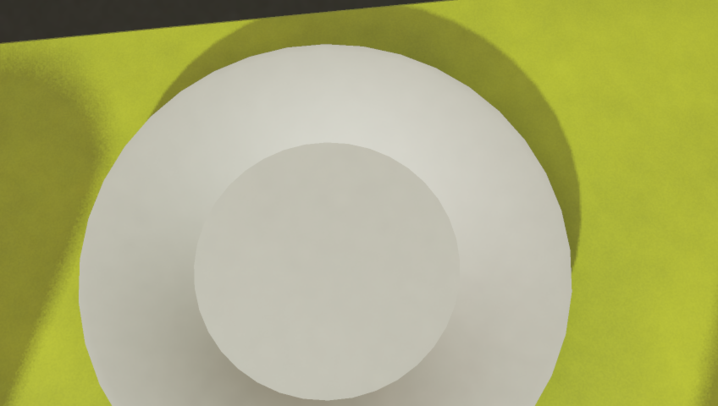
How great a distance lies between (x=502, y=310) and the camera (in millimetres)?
245

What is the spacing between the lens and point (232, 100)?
0.889 feet

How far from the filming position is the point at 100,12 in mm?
645

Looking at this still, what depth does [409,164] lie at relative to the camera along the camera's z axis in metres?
0.27

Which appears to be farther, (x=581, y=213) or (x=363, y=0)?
(x=363, y=0)

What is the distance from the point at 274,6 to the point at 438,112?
0.44 m

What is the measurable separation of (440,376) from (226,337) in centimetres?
7.6

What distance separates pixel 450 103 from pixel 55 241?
0.522 ft

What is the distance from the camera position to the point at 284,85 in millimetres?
274

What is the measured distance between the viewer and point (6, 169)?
27.4 cm

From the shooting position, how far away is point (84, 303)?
24.1cm

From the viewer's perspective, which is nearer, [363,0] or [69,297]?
[69,297]

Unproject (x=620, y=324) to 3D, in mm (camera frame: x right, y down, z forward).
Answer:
(95, 44, 254)

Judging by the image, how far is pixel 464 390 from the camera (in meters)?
0.23

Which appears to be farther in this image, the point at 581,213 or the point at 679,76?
the point at 679,76

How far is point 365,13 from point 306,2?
1.270 ft

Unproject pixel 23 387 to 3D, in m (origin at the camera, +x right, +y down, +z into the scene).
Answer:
(-0.118, 0.065, 0.246)

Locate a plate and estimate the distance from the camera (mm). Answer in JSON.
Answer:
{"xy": [325, 244], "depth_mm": 260}
